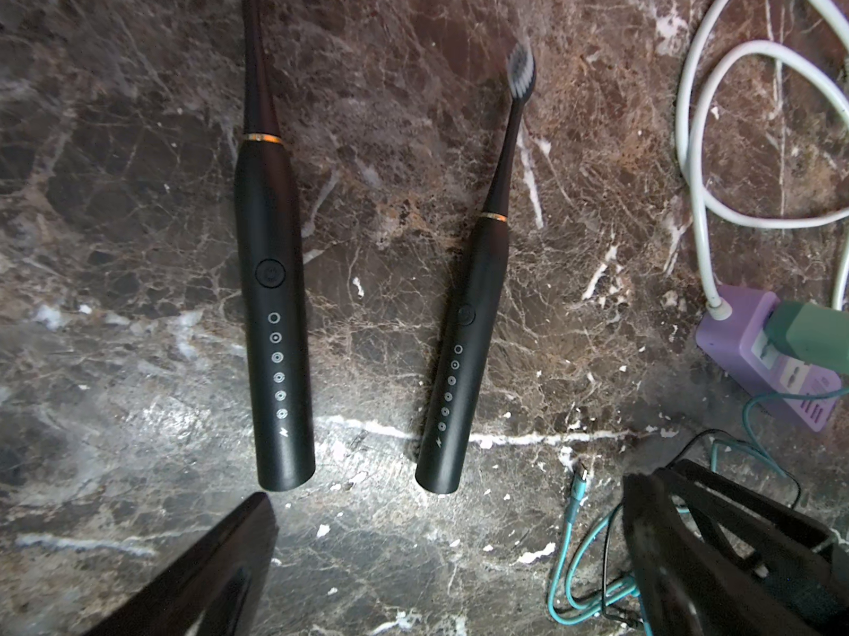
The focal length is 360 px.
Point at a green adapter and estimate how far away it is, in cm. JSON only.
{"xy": [825, 336], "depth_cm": 22.3}
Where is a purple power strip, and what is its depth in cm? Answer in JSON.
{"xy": [733, 338], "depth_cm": 25.2}
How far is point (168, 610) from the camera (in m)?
0.061
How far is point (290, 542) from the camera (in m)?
0.183
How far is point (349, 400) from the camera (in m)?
0.182
